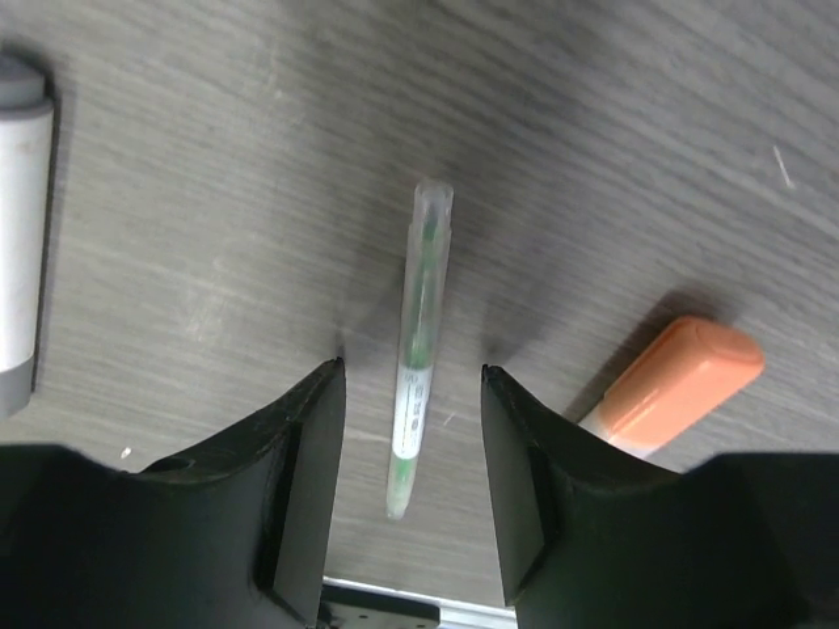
The approach depth from the fingertips to the green-white marker at 429,235 is about 0.7 cm.
The arm's lateral step to align the jaws with the green-white marker at 429,235 is 0.5 cm to the right.
